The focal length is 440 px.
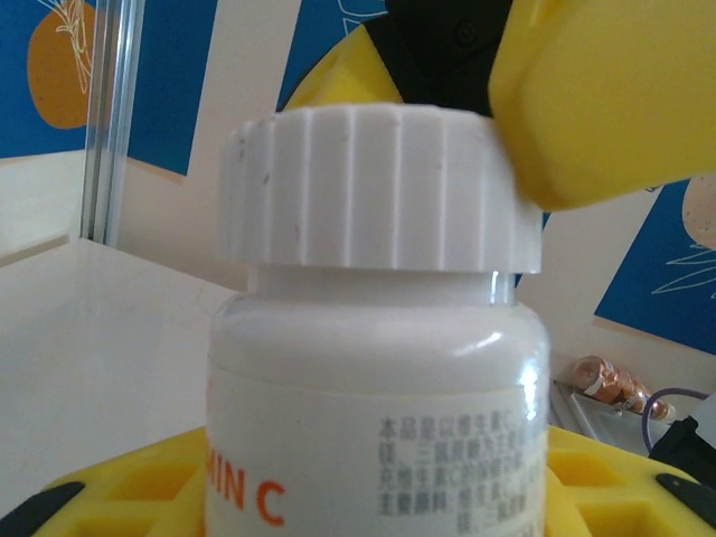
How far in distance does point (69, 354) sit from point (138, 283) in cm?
16.9

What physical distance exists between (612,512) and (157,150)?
723mm

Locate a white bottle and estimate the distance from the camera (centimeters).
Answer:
(369,425), 4.7 centimeters

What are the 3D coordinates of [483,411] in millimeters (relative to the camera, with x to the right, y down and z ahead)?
(14, 16, 50)

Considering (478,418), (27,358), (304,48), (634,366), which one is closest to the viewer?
(478,418)

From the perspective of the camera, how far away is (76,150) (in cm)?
61.8

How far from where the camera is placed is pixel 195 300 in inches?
23.40

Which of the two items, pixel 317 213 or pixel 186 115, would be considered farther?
pixel 186 115

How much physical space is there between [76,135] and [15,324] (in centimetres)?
29.5

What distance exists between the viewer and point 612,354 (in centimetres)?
67.4

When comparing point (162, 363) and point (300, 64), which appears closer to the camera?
point (162, 363)

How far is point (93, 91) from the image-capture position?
61.1 centimetres

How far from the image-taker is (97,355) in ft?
1.453

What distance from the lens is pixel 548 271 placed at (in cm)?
64.5

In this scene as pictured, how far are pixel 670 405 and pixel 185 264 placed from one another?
0.790 metres

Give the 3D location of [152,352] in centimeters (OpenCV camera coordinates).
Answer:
(-22.2, 9.2, 47.1)

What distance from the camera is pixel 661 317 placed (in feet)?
2.113

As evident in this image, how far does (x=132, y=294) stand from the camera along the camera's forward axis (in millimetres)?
562
